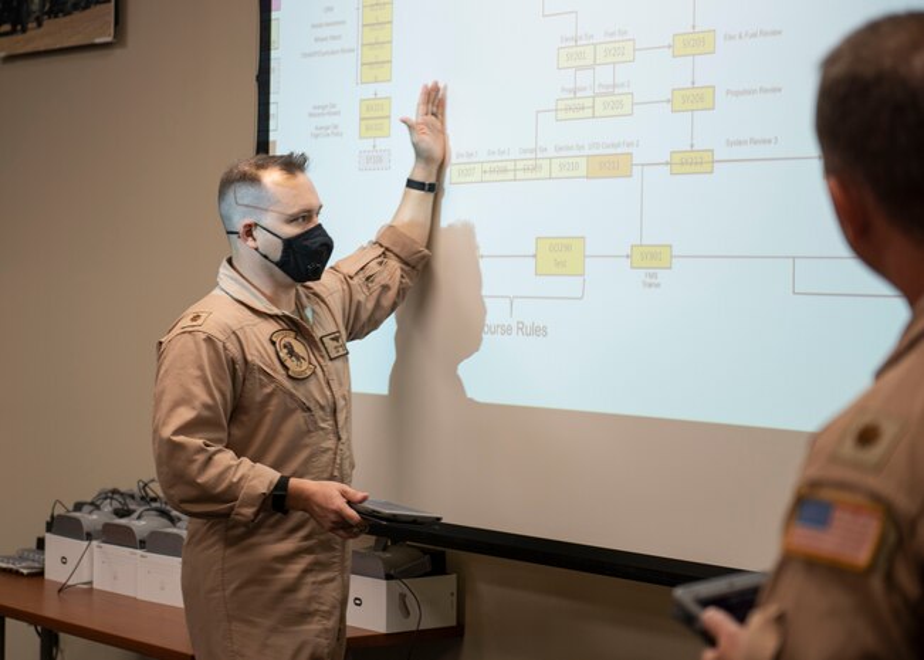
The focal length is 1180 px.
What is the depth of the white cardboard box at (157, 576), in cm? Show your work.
Edges: (160, 554), (160, 604)
Physical span ≈ 13.5 cm
Apparent span = 604 - 554 = 50 px
Distance = focal length × physical span / apparent span = 1180 × 13.5 / 50 = 318.6 cm
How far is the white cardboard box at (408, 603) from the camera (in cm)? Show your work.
Edges: (347, 605), (457, 603)
Physical span ≈ 27.2 cm
Apparent span = √((457 - 347)² + (605 - 603)²) = 110 px
Distance = focal length × physical span / apparent span = 1180 × 27.2 / 110 = 291.8 cm
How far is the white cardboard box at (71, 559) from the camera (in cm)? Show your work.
Edges: (68, 537), (68, 585)
Physical span ≈ 13.8 cm
Apparent span = 585 - 537 = 48 px
Distance = focal length × physical span / apparent span = 1180 × 13.8 / 48 = 339.2 cm
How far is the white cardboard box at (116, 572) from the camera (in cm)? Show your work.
Edges: (116, 545), (116, 593)
Physical span ≈ 13.6 cm
Apparent span = 593 - 545 = 48 px
Distance = focal length × physical span / apparent span = 1180 × 13.6 / 48 = 334.3 cm
